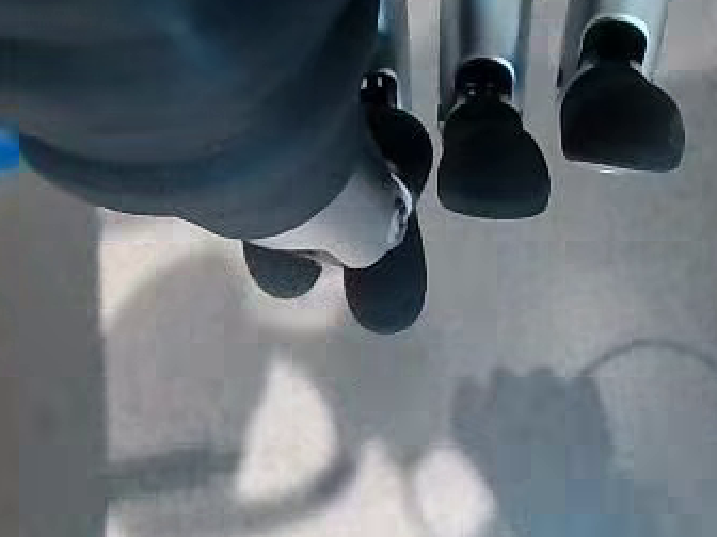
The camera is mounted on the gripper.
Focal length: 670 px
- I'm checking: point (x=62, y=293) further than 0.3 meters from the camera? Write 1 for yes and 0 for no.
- 1
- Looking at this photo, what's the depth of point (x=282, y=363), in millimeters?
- It's roughly 466 millimeters from the lens.
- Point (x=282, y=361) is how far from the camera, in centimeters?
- 46.6 centimeters from the camera.
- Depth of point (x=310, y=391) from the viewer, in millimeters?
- That's 457 millimeters.
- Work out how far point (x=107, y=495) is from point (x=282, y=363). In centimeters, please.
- Roughly 15.6 centimeters in a straight line.
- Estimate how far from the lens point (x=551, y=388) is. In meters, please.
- Somewhere near 0.406 meters.
